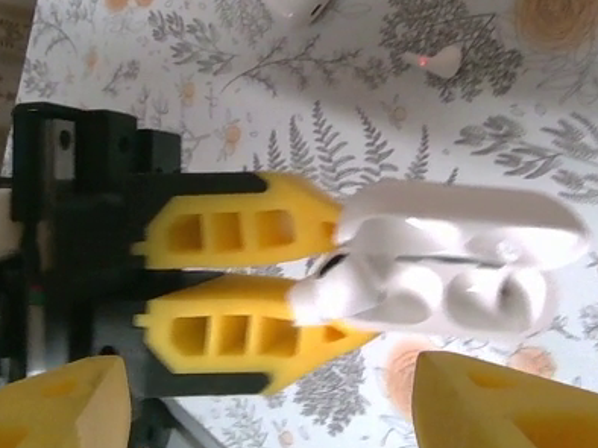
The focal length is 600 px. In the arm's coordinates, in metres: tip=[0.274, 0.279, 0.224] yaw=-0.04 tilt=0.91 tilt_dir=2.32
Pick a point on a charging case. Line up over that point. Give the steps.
Charging case: at (456, 277)
Spot straight below the gripper: (474, 326)
Offset right in the image ≈ -0.002 m
Offset up in the image ≈ 0.012 m
Image right, in the arm's axes = (cos(yaw), sin(yaw)) = (cos(-0.04), sin(-0.04)) = (0.999, -0.040)
Image up, in the arm's axes = (-sin(yaw), cos(yaw)) = (0.040, 0.999)
Move = offset right × image right + offset up × image up = -0.002 × (0.999, -0.040) + 0.012 × (0.040, 0.999) = (-0.002, 0.012) m
New position = tip + move = (0.274, 0.279) + (-0.002, 0.012) = (0.272, 0.291) m
Distance to move = √((-0.002)² + 0.012²) = 0.012 m
Lined up before moving (within 0.02 m)? 0.012 < 0.02, so yes
